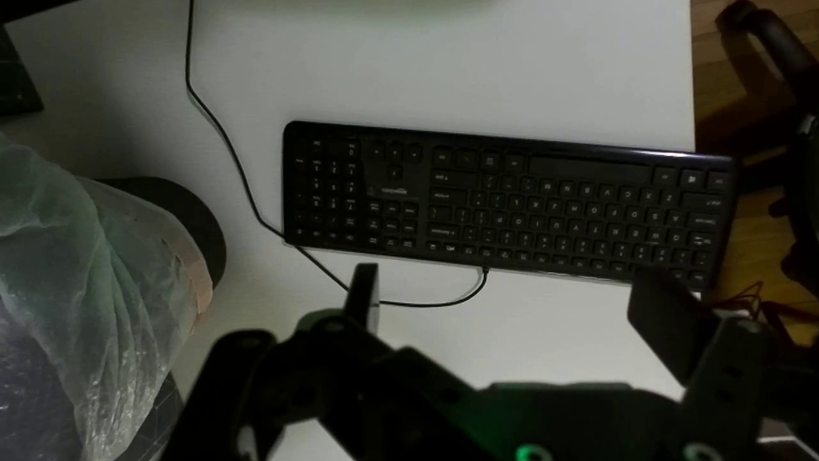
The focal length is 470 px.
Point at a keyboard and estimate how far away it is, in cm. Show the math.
Pixel: (584, 210)
Endpoints: (283, 183), (729, 225)
Size in pixels = sqrt((729 - 283)^2 + (225 - 183)^2) = 448 px
Real size ≈ 44.9 cm
Distance from the camera = focal length * real size / size in pixels = 470 * 44.9 / 448 = 47.1 cm
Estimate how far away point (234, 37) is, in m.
0.481
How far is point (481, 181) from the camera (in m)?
0.475
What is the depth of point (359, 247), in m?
0.514
